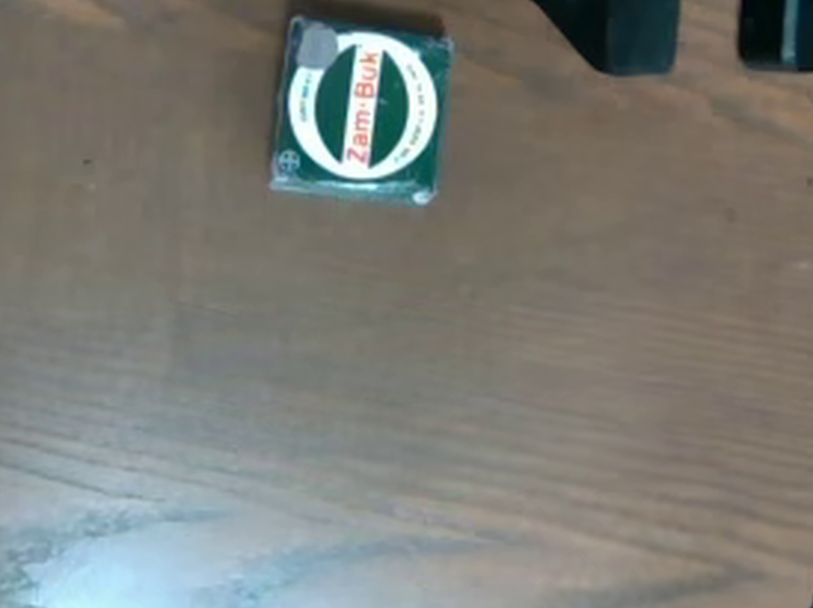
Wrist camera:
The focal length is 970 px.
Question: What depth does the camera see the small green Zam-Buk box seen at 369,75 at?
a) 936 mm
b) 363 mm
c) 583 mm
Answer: b

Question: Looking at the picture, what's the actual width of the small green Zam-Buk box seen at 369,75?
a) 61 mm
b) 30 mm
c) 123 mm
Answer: a

